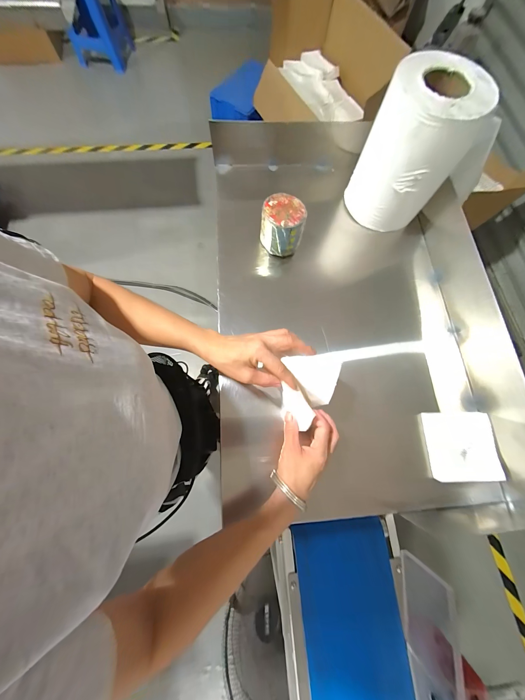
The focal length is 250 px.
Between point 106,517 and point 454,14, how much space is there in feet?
9.701

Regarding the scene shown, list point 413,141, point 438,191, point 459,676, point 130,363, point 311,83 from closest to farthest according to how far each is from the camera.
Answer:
point 130,363 → point 459,676 → point 413,141 → point 438,191 → point 311,83

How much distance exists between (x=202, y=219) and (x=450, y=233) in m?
1.508

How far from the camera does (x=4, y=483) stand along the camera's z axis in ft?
0.469

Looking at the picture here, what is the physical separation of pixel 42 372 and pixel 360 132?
2.645ft

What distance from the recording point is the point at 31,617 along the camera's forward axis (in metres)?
0.140

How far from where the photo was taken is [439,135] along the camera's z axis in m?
0.392

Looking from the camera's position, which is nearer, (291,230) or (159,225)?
(291,230)

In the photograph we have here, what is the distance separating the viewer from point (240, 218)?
29.87 inches

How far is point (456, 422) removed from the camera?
1.540 feet

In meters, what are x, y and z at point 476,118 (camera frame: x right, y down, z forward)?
(0.336, -0.363, 0.385)

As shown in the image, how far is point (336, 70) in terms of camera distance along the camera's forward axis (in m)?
1.490

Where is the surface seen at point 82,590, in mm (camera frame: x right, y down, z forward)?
(-119, 160, 163)

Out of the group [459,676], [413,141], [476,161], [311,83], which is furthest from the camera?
[311,83]

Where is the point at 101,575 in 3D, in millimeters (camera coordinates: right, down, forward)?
(-115, 161, 175)

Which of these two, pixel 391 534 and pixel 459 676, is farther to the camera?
pixel 391 534

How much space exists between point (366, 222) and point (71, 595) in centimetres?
72.8

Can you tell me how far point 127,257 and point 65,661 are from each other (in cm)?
186.1

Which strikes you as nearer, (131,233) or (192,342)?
(192,342)

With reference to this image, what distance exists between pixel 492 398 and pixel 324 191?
64.8cm

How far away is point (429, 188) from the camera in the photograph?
0.491 m

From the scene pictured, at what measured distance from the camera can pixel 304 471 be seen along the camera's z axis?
340 mm

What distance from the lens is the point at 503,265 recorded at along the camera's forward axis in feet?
5.029
